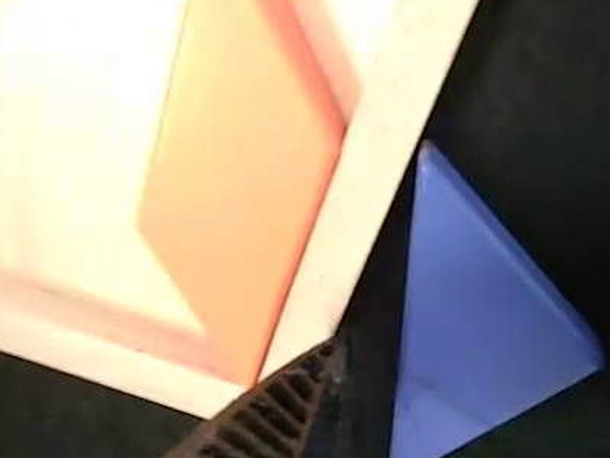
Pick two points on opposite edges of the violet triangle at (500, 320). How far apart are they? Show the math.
True span ≈ 3.3 cm
Edges: (404, 312), (590, 329)
Span in the image = √((590 - 404)² + (329 - 312)²) = 187 px
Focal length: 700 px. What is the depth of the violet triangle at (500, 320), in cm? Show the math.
Depth = focal length × true span / span in the image = 700 × 3.3 / 187 = 12.4 cm
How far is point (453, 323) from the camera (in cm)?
12.2
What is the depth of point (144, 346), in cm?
12.6
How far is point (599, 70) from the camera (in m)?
0.103
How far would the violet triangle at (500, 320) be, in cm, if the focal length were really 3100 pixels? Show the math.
Depth = focal length × true span / span in the image = 3100 × 3.3 / 187 = 54.7 cm
